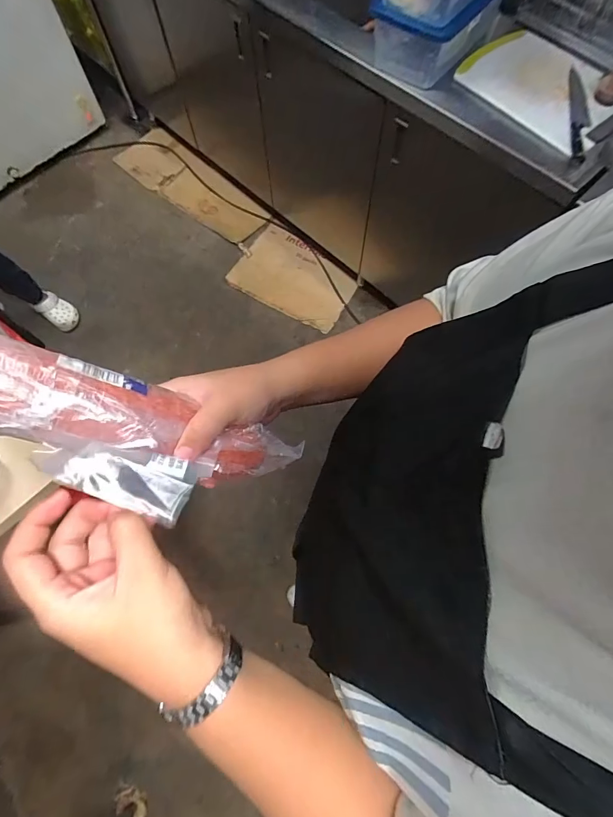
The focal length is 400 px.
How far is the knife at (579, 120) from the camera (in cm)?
82.8
